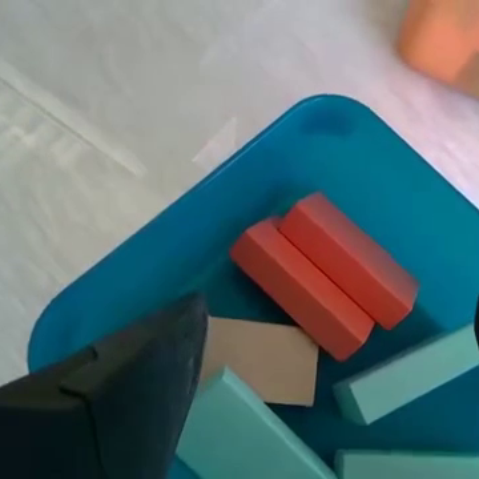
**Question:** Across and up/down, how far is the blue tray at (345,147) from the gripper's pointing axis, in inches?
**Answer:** Right by 0.2 in; up by 1.2 in.

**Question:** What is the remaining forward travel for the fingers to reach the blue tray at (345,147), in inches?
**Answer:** About 2.6 in.

